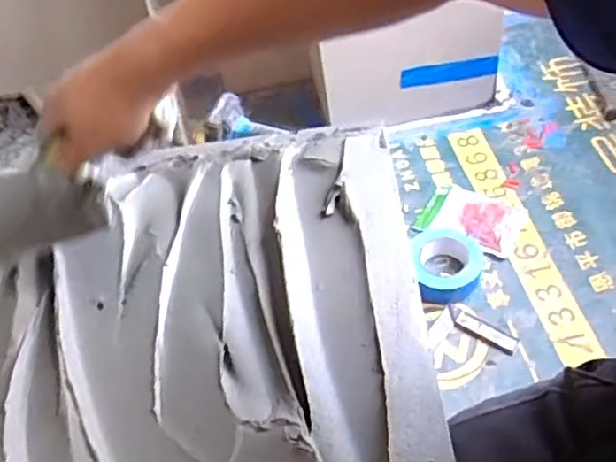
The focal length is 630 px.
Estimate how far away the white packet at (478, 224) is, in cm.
111.1
